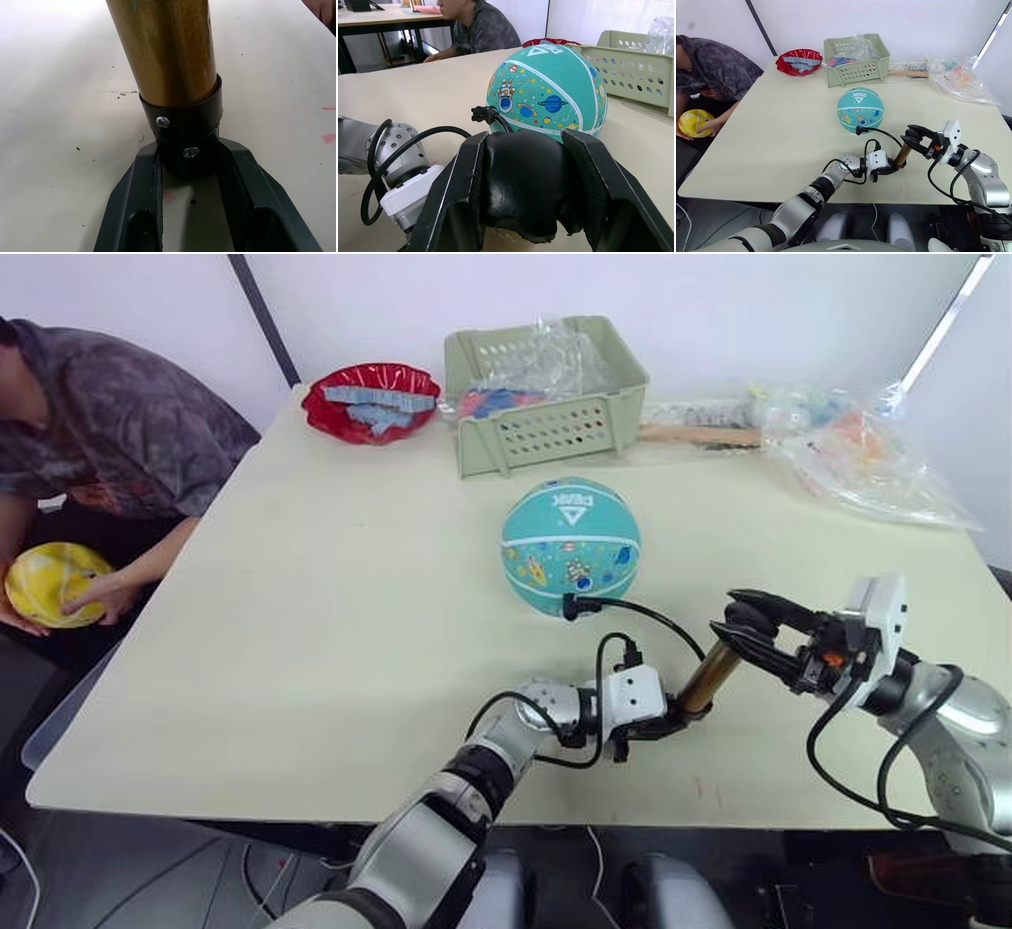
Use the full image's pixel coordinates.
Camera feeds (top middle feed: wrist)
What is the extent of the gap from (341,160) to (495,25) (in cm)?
100.6

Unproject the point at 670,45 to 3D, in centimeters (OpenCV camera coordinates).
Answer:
(37.3, -17.7, 45.2)

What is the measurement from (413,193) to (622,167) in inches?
5.83

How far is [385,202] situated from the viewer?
149 millimetres

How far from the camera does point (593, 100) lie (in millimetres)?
244

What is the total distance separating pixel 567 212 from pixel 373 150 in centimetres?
22.8

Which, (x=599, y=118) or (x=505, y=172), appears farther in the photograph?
(x=599, y=118)

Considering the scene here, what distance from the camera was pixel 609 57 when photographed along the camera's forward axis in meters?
0.46

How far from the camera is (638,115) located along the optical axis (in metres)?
0.44

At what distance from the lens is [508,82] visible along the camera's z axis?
0.26 meters

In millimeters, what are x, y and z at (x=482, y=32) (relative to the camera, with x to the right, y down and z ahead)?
(-120, -476, 1053)

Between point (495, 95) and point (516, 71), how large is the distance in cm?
4.1

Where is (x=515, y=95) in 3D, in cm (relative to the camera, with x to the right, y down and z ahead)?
(1.1, -3.5, 24.7)

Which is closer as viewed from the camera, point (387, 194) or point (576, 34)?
point (387, 194)

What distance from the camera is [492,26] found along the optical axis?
1.04 metres

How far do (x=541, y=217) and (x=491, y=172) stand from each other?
21mm

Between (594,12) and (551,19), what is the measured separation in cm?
23.9

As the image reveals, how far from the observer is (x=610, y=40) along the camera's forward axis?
67.1cm

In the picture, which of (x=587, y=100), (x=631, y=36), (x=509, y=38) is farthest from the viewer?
(x=509, y=38)

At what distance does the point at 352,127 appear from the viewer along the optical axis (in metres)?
0.24

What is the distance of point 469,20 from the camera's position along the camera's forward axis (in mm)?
1186

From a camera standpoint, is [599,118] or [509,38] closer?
[599,118]

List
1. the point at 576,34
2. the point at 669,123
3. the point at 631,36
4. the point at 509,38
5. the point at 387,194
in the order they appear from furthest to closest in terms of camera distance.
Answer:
1. the point at 509,38
2. the point at 576,34
3. the point at 631,36
4. the point at 669,123
5. the point at 387,194
